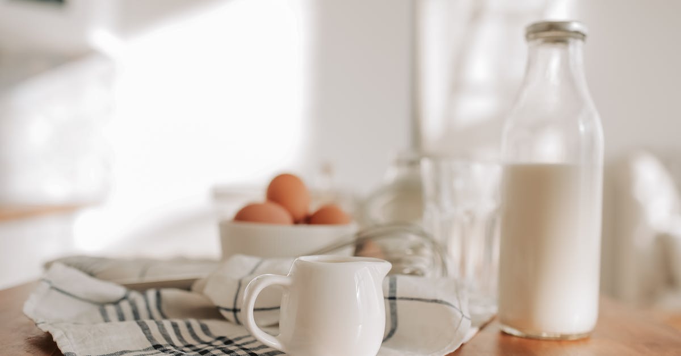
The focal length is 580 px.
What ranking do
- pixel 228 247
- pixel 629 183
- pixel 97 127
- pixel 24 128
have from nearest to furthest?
pixel 228 247, pixel 24 128, pixel 97 127, pixel 629 183

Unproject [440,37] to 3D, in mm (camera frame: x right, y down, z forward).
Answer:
(539, -754, 3139)

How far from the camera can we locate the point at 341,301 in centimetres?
39

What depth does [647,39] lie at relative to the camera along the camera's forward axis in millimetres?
3262

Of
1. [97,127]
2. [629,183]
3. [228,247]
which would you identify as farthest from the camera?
[629,183]

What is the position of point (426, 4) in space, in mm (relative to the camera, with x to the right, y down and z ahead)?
(443, -892, 3006)

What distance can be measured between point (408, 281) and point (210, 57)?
2392 millimetres

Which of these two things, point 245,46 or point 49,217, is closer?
point 49,217

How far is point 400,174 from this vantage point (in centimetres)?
90

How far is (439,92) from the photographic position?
3.18m

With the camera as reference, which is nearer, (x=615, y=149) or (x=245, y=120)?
(x=245, y=120)

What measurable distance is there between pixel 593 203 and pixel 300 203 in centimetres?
33

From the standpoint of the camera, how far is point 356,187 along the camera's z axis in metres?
2.75

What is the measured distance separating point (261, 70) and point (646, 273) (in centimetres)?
207

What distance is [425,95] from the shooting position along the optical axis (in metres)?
3.01

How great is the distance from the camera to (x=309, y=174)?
276cm

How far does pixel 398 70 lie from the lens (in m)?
2.84

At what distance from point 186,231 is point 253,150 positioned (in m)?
0.48

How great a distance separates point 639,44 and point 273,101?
209cm

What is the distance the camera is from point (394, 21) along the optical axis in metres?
2.82

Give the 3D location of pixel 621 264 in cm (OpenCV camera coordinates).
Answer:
(142, 44, 295)

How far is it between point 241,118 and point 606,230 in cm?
207

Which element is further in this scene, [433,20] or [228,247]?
[433,20]
